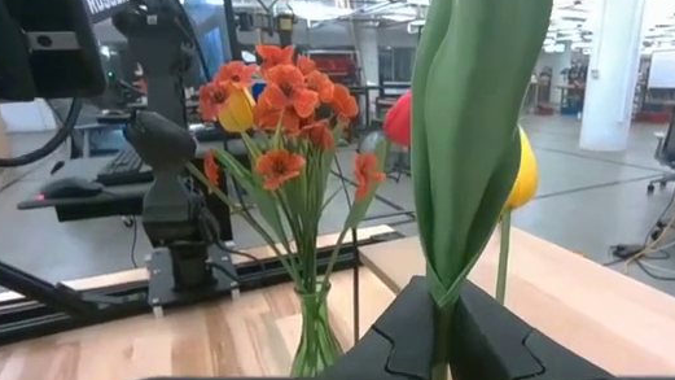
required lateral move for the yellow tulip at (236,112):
left
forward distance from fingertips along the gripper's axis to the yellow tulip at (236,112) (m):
0.215
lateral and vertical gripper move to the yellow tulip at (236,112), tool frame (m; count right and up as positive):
[-0.128, 0.021]
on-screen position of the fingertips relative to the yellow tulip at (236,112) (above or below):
below
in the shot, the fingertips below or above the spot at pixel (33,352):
above
